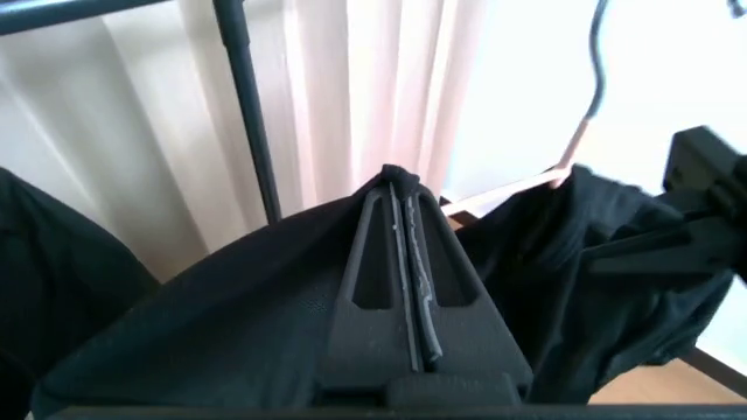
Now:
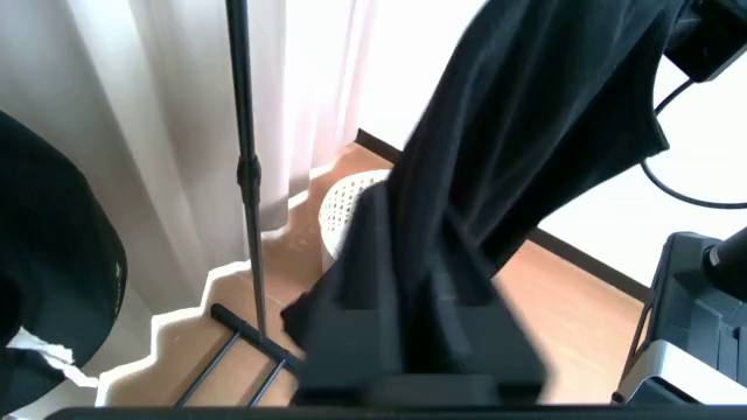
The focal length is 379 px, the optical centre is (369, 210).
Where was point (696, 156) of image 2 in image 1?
out of view
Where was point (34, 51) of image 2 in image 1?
[120, 155]
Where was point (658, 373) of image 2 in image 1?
out of view
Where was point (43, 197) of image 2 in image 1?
[99, 280]
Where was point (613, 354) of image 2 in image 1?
out of view
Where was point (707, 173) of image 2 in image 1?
out of view
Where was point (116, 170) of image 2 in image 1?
[185, 244]
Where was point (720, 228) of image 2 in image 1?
out of view
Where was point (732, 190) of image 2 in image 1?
out of view
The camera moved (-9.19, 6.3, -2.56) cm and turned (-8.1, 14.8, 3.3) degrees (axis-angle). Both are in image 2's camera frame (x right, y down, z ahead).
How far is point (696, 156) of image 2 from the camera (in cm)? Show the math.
Same point in image 1: out of view, so can't triangulate
Depth by eye: about 113.2 cm
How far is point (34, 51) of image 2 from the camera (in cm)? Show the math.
Same point in image 1: (120, 155)
Lens distortion: small
Corrected for the turn = (120, 155) rotated by (8.1, -14.8, -3.3) degrees = (-72, 99)
Disparity in x = -72 - 34 = -106 px
Pixels from centre = -72 - 369 = -441 px
Depth = (focal length * move right - pixels from centre * move ahead) / disparity = (379 * (-9.19) - (-441) * (-2.56)) / (-106) = (-3483.01 - 1128.96) / (-106) = -4611.97 / (-106) = 43.5 cm
